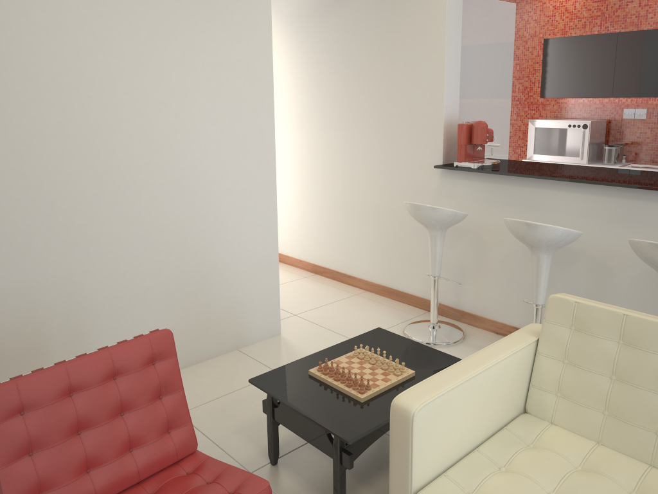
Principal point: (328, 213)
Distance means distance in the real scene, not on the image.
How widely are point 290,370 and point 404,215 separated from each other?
7.31 ft

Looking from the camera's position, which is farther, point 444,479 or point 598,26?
point 598,26

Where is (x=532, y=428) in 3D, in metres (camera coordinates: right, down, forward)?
(0.80, 0.84, 2.22)

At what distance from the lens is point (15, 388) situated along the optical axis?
1.87 m

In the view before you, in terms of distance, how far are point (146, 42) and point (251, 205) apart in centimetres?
123

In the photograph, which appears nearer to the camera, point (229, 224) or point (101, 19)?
point (101, 19)

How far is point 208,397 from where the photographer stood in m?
3.35

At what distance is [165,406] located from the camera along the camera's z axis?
7.32 ft

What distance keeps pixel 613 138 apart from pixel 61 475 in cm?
629

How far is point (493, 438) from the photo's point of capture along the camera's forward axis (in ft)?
7.09

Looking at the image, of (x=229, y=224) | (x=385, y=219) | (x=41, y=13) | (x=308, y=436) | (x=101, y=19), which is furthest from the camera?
(x=385, y=219)

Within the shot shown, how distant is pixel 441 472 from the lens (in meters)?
1.98

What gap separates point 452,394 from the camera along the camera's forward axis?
1.96m

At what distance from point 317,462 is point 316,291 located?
8.16 feet

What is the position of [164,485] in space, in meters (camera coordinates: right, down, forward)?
(-0.61, 1.00, 2.09)

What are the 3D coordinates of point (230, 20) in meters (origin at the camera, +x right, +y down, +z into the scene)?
(-0.62, -1.21, 3.58)

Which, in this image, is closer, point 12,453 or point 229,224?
point 12,453

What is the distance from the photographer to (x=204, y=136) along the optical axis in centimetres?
357

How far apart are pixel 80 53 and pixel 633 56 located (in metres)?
5.26

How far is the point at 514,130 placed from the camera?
725 centimetres

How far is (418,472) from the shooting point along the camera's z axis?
6.19 ft

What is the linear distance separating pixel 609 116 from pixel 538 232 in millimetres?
3870

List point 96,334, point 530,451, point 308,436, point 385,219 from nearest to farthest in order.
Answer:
1. point 530,451
2. point 308,436
3. point 96,334
4. point 385,219
